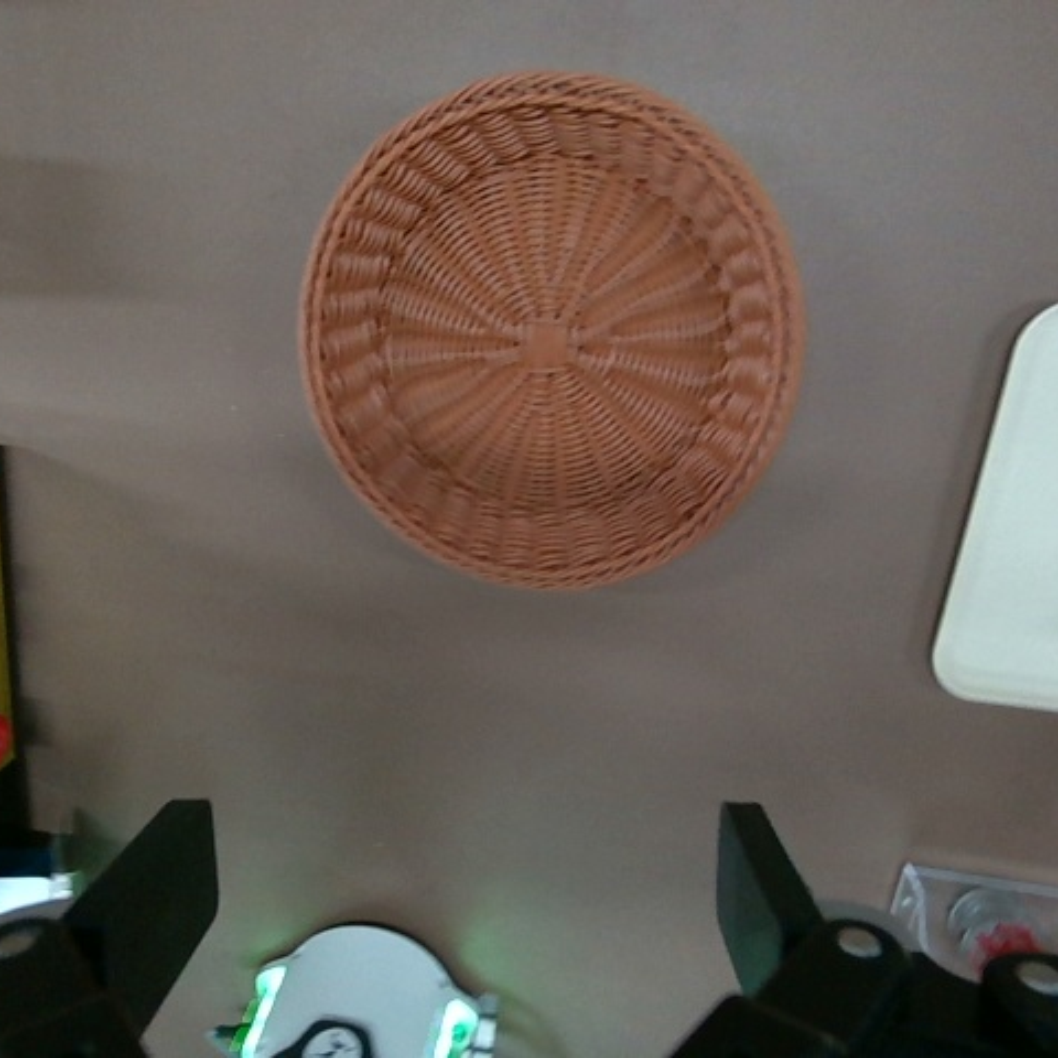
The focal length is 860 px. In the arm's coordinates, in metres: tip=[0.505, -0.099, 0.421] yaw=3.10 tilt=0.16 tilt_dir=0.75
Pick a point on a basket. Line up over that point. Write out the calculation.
Basket: at (554, 320)
Where the gripper would land: (585, 446)
Gap right in the image: about -0.019 m
Gap up in the image: about 0.079 m
Image right, in the arm's axes = (cos(yaw), sin(yaw)) = (cos(3.10), sin(3.10)) = (-0.999, 0.042)
Image up, in the arm's axes = (-sin(yaw), cos(yaw)) = (-0.042, -0.999)
Move = gap right * image right + gap up * image up = -0.019 * (-0.999, 0.042) + 0.079 * (-0.042, -0.999) = (0.016, -0.080) m
Target = tip + move = (0.505, -0.099) + (0.016, -0.080) = (0.521, -0.179) m
Distance to move = sqrt(0.016^2 + (-0.080)^2) = 0.082 m
Already lined up (within 0.02 m)? 0.082 >= 0.02, so no
